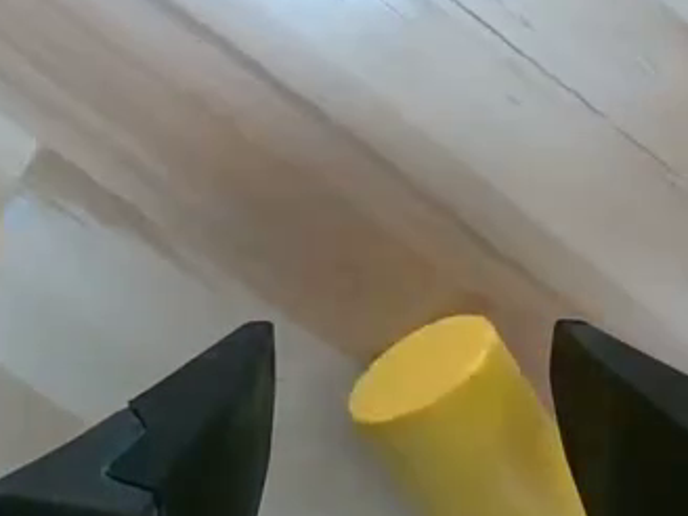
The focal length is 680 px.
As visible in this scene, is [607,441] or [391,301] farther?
[391,301]

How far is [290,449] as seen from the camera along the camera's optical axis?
142 millimetres

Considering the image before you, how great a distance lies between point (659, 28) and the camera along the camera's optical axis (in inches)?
4.66

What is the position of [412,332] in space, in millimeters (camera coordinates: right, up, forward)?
(13, -15, 134)

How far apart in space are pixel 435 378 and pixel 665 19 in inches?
2.95

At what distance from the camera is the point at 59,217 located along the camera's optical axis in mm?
128

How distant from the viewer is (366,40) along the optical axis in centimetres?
11.9

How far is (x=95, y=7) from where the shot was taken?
0.118 metres

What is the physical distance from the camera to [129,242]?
0.129m

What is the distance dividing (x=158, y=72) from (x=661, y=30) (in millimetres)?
90

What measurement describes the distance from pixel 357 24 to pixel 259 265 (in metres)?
0.048

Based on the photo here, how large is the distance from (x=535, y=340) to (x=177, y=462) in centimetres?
8.9

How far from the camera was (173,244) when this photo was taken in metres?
0.130

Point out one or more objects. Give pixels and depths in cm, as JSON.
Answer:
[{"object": "yellow plastic cylinder block", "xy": [473, 439], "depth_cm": 11.0}]

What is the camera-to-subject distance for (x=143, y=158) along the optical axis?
0.410 ft

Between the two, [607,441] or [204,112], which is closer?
[607,441]

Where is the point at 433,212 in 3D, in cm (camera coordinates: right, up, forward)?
(1.7, 0.9, 12.8)
